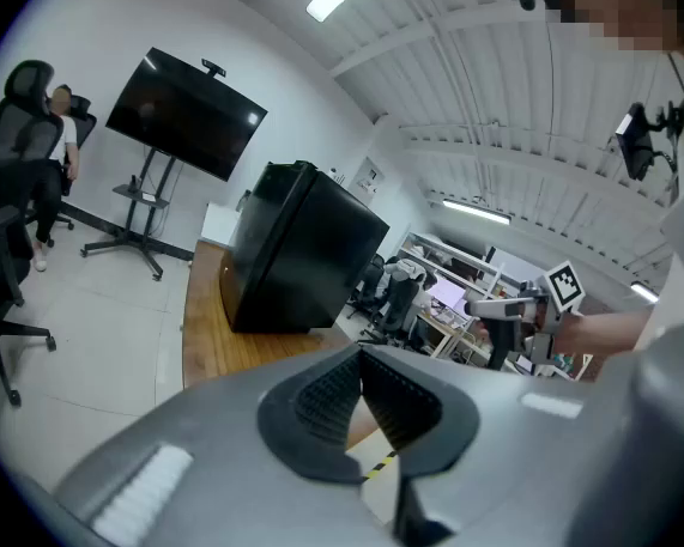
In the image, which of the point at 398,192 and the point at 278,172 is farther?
the point at 398,192

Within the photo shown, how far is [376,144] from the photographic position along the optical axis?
2.064 metres

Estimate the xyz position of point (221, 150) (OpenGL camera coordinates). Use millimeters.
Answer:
(-991, 963, -1123)

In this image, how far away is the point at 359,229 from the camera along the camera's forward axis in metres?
0.538

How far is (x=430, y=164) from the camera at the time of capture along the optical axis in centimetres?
259.2

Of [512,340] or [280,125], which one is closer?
[512,340]

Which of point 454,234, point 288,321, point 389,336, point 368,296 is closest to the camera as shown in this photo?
point 288,321

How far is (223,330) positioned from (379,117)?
9.873 ft

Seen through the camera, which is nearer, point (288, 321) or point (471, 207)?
point (288, 321)

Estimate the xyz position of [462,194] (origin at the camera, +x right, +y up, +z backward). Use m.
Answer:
(2.296, 1.487, -2.818)

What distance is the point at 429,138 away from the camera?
2003mm

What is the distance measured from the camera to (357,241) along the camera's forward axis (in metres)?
0.556

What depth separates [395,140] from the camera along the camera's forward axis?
2203 millimetres

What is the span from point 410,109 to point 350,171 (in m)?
1.148

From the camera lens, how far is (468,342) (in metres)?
2.434

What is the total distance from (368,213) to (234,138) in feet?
4.750

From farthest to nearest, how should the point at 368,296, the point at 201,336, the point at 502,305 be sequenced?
the point at 368,296 → the point at 201,336 → the point at 502,305

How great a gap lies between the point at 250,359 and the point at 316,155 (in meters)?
2.189

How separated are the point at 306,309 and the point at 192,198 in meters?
1.778

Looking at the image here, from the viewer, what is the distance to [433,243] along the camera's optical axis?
3640mm

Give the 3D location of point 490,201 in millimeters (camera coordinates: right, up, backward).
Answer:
(2595, 1230, -2431)

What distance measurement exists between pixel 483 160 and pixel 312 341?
2.512m

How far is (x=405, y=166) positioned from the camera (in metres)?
2.567
